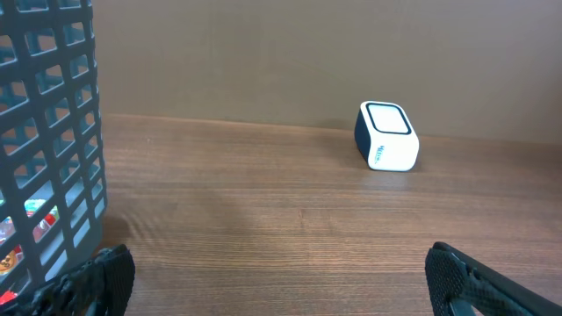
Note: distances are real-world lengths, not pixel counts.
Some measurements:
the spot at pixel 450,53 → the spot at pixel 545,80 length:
24.5 cm
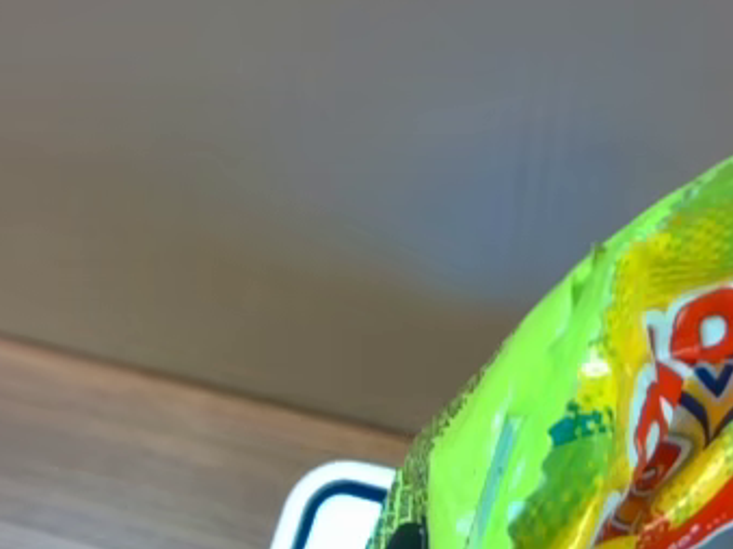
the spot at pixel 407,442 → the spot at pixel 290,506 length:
11.9 cm
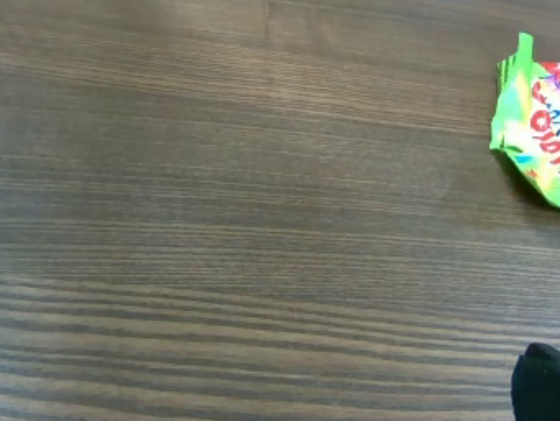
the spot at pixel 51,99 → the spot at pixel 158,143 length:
6.3 cm
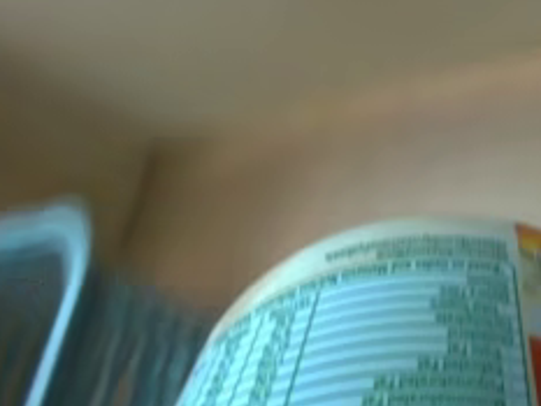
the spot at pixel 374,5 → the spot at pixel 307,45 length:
10.9 cm
